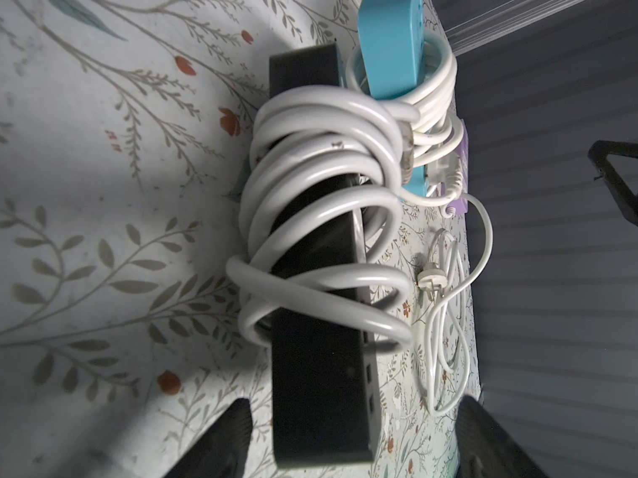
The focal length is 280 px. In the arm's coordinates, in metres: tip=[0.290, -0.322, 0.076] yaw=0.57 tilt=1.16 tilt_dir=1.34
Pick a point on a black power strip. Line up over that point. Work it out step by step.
Black power strip: at (320, 392)
Where the gripper would land: (353, 411)
Offset right in the picture ≈ -0.013 m
Offset up in the picture ≈ 0.007 m
Picture right, in the arm's axes = (cos(yaw), sin(yaw)) = (cos(0.57), sin(0.57)) = (0.842, 0.540)
Picture up, in the arm's axes = (-sin(yaw), cos(yaw)) = (-0.540, 0.842)
Move = offset right · picture right + offset up · picture up = -0.013 · (0.842, 0.540) + 0.007 · (-0.540, 0.842) = (-0.015, -0.001) m
New position = tip + move = (0.290, -0.322) + (-0.015, -0.001) = (0.275, -0.323) m
Distance to move = √((-0.015)² + (-0.001)²) = 0.015 m
Lined up before moving (within 0.02 m)? 0.015 < 0.02, so yes
